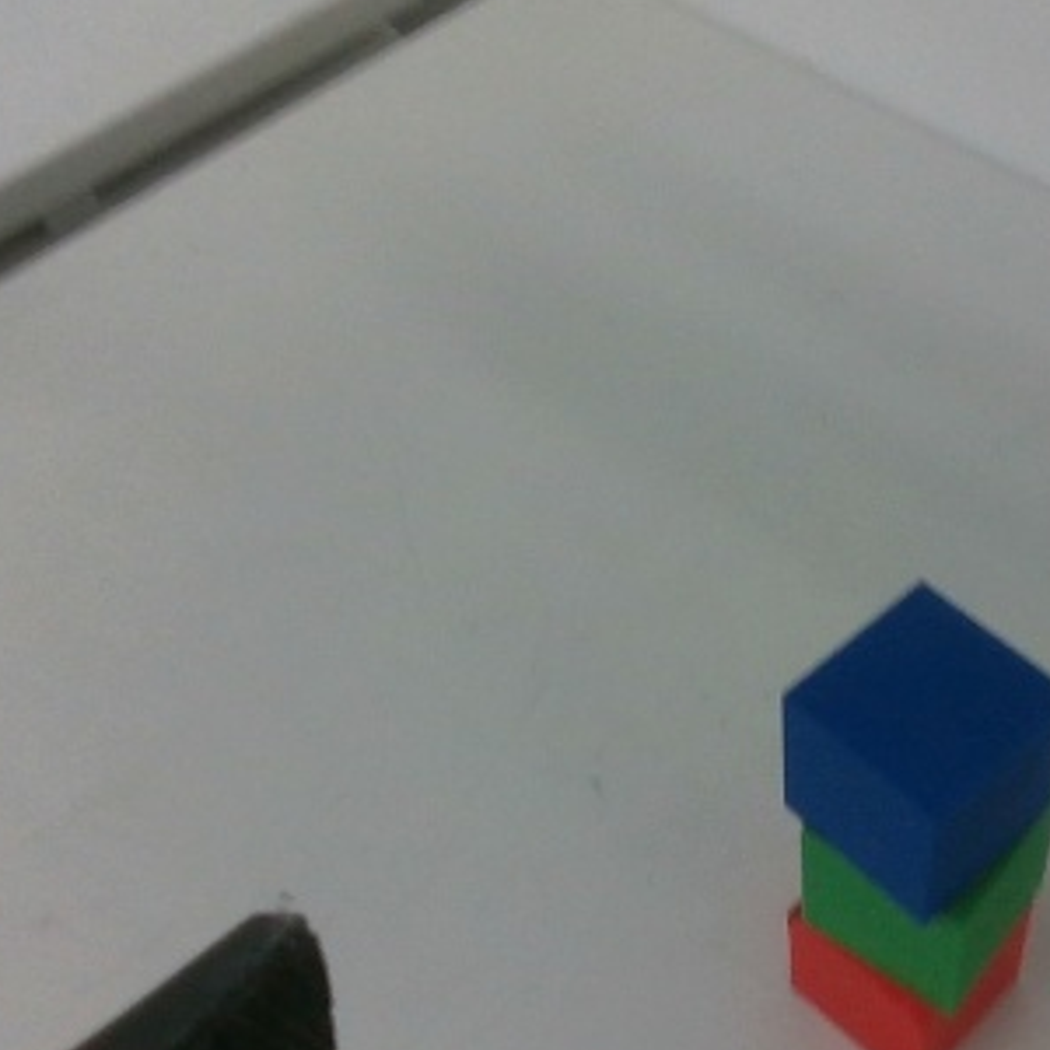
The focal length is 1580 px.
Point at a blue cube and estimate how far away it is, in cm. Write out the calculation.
Position in the image: (929, 719)
Opposite edges: (835, 844), (1007, 646)
Apparent span = √((1007 − 835)² + (844 − 646)²) = 262 px
Physical span ≈ 6.5 cm
Depth = focal length × physical span / apparent span = 1580 × 6.5 / 262 = 39.2 cm
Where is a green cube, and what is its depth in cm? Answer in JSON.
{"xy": [929, 953], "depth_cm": 40.7}
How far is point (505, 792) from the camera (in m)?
0.529
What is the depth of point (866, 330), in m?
0.653
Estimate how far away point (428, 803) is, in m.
0.528
